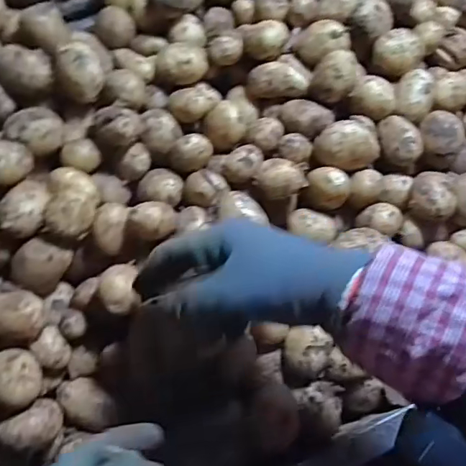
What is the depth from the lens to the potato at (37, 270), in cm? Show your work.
Opposite edges: (14, 254), (62, 276)
Actual size across the line of sight ≈ 4.8 cm
Size in pixels = √((62 − 14)² + (276 − 254)²) = 53 px
Focal length ≈ 500 px
Depth = focal length × actual size ÷ size in pixels = 500 × 4.8 ÷ 53 = 45.3 cm
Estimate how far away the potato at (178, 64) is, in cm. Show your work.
Opposite edges: (155, 64), (208, 64)
Actual size across the line of sight ≈ 5.5 cm
Size in pixels = 208 − 155 = 53 px
Depth = focal length × actual size ÷ size in pixels = 500 × 5.5 ÷ 53 = 51.9 cm
